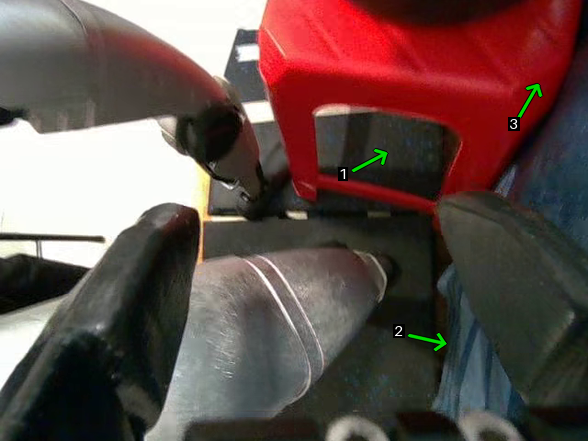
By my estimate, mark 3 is 318 millimeters from the camera.
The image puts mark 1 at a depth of 707 millimeters.
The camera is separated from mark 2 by 630 millimeters.
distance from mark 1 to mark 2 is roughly 357 millimeters
